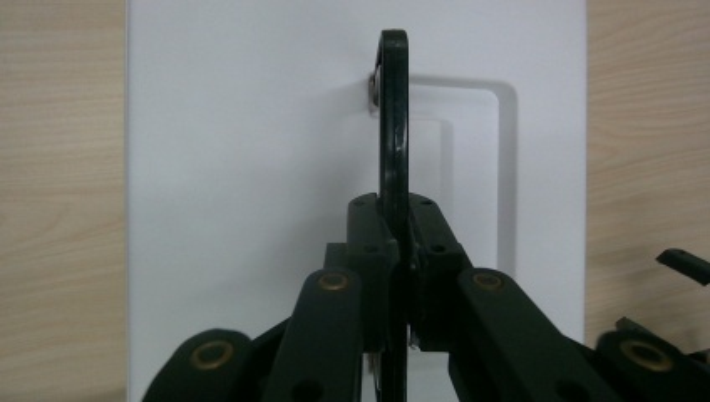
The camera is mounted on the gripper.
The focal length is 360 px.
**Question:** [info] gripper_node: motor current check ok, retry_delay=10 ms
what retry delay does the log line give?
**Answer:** 10 ms

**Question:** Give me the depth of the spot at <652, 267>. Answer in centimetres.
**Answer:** approx. 39.1 centimeters

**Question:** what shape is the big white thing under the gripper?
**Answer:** rectangular, with straight sides

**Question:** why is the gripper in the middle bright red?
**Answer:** it isn't red, the gripper is black.

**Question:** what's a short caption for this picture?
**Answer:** black gripper holding a dark object over a white panel

